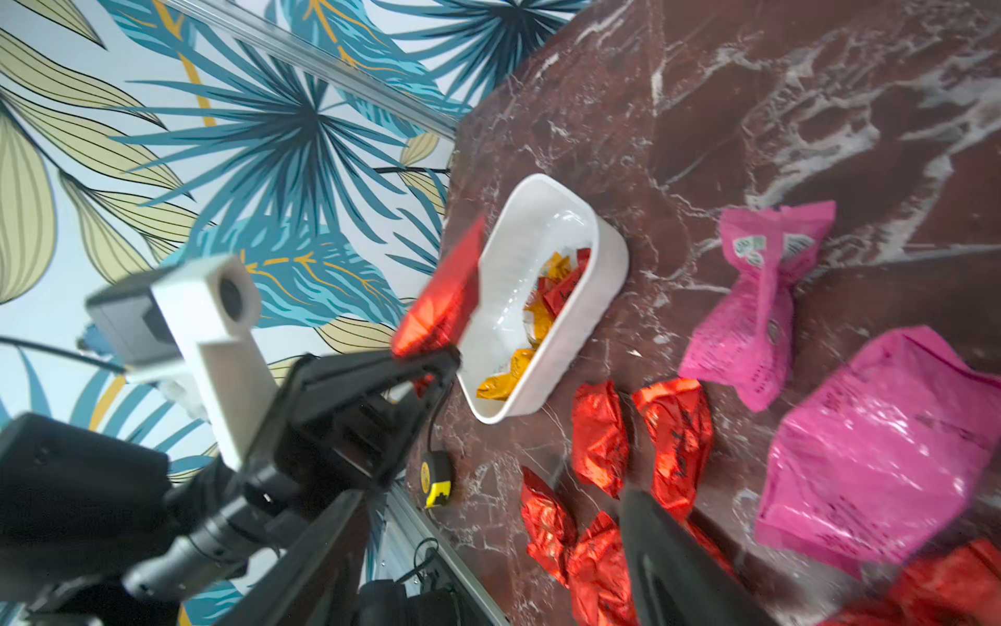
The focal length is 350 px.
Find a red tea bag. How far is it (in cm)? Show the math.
Position in the image: (550, 527)
Edges: (526, 529), (574, 521)
Apparent size = √((574 - 526)² + (529 - 521)²) = 49 px
Real size ≈ 4.8 cm
Depth = focal length × real size / apparent size = 350 × 4.8 / 49 = 34.3 cm
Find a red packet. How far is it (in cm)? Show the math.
Position in the image: (599, 429)
Edges: (572, 439), (628, 439)
Apparent size = 628 - 572 = 56 px
Real size ≈ 4.7 cm
Depth = focal length × real size / apparent size = 350 × 4.7 / 56 = 29.4 cm
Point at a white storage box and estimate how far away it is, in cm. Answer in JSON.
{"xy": [547, 223], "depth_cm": 43.1}
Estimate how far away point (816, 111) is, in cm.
23.6
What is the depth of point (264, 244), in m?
0.615
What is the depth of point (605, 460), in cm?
29.6
